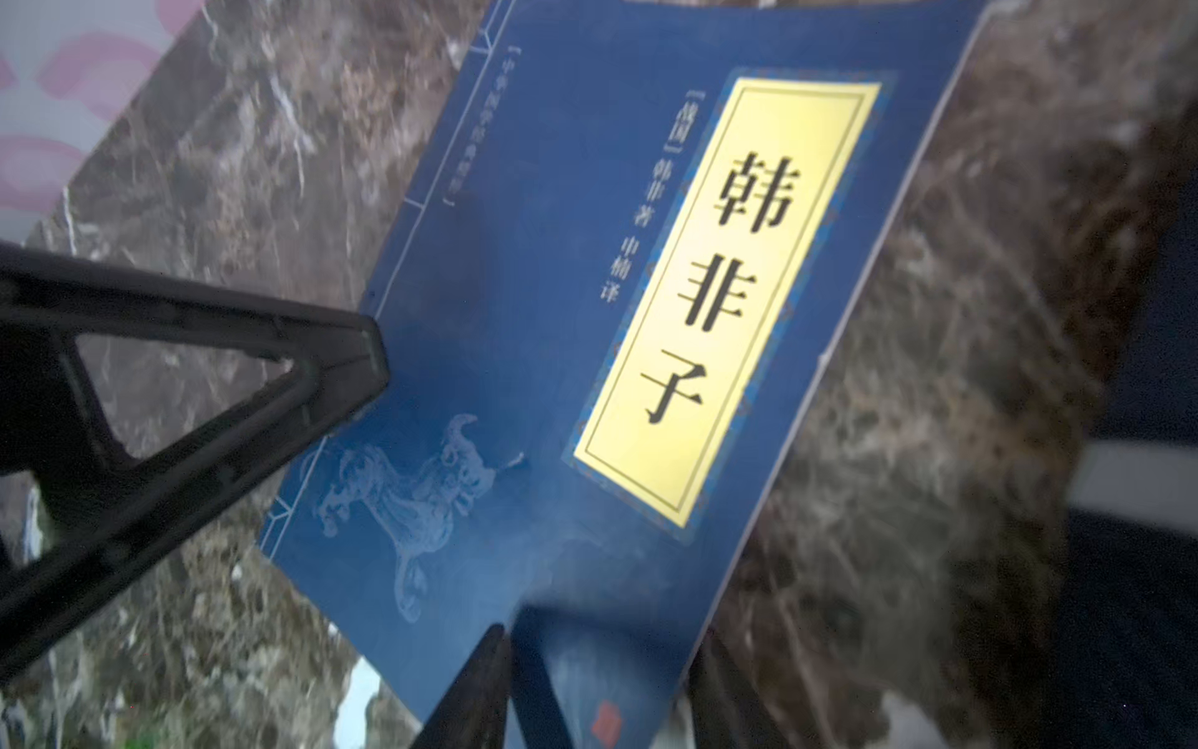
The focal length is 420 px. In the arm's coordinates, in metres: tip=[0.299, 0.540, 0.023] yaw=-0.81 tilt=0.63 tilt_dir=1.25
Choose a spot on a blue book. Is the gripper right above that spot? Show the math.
Blue book: pixel (659, 183)
Going straight down, the gripper lands at: (590, 615)
Error right in the image ≈ 0.017 m
Error up in the image ≈ 0.094 m
Image right, in the arm's axes = (cos(yaw), sin(yaw)) = (cos(-0.81), sin(-0.81)) = (0.689, -0.724)
Image up, in the arm's axes = (-sin(yaw), cos(yaw)) = (0.724, 0.689)
Move = error right × image right + error up × image up = 0.017 × (0.689, -0.724) + 0.094 × (0.724, 0.689) = (0.080, 0.052) m
New position = tip + move = (0.299, 0.540) + (0.080, 0.052) = (0.379, 0.592) m
Length of the move = √(0.080² + 0.052²) = 0.095 m
Lined up (within 0.02 m)? 0.095 ≥ 0.02, so no
